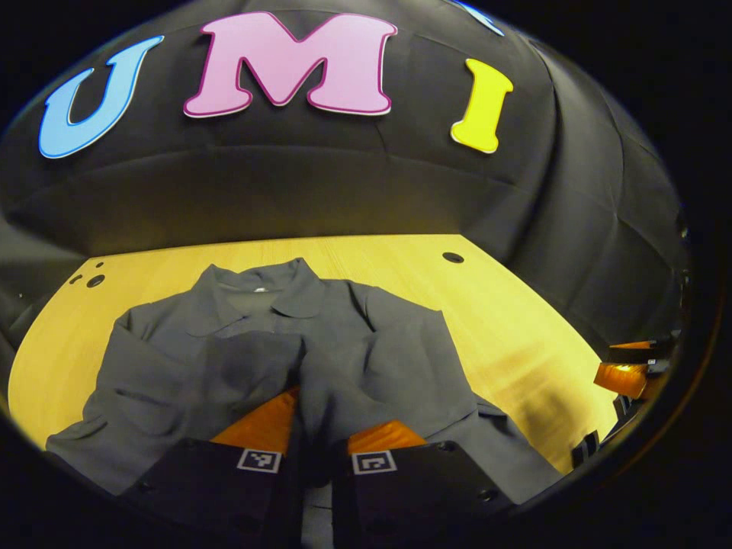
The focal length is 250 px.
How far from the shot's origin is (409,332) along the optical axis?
29.9 centimetres

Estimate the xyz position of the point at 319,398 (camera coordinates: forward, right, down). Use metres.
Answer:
(0.115, -0.023, 0.077)

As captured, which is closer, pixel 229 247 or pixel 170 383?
pixel 170 383

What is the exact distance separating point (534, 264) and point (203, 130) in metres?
0.866

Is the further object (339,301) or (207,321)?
(339,301)

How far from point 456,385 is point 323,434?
0.188 m

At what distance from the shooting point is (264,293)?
356 mm

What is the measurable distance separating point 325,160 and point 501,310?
45.2 cm

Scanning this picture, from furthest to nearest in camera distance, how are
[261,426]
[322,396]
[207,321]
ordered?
[207,321], [322,396], [261,426]

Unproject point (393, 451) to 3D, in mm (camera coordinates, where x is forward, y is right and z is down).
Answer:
(66, 14, 72)

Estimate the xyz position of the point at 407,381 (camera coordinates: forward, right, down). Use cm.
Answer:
(23.3, 4.8, 12.6)

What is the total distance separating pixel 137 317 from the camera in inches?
9.45

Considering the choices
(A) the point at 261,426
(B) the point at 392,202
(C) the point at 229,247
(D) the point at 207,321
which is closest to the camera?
(A) the point at 261,426

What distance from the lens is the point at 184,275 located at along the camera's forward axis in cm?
36.6

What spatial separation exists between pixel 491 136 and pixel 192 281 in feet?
2.415

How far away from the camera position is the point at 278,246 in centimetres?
49.3

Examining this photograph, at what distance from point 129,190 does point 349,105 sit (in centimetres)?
46.6

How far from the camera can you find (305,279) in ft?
1.289

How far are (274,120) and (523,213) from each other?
70.2 centimetres

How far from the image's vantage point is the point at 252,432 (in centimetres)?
7.5

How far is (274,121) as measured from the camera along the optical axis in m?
0.319

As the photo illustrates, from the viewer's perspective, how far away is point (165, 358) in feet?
0.643

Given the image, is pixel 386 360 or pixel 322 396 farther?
pixel 386 360
